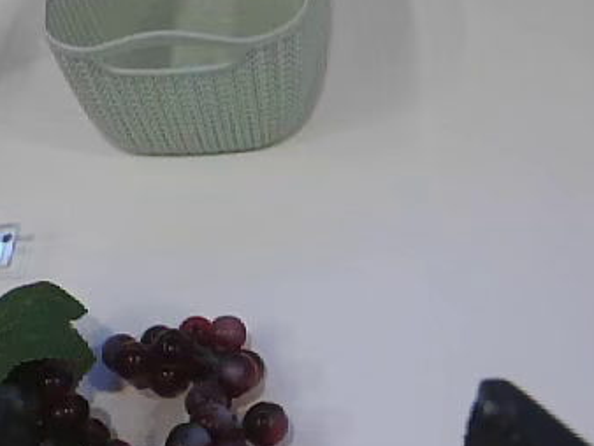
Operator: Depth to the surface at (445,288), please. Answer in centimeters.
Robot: About 43.4 cm.
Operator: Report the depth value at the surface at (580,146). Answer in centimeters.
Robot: About 49.0 cm.
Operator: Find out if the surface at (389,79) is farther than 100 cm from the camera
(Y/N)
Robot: N.
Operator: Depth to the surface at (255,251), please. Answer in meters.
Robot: About 0.461 m.
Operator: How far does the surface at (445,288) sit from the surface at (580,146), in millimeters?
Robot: About 126 mm.
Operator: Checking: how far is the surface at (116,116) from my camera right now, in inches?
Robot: About 19.1 in.
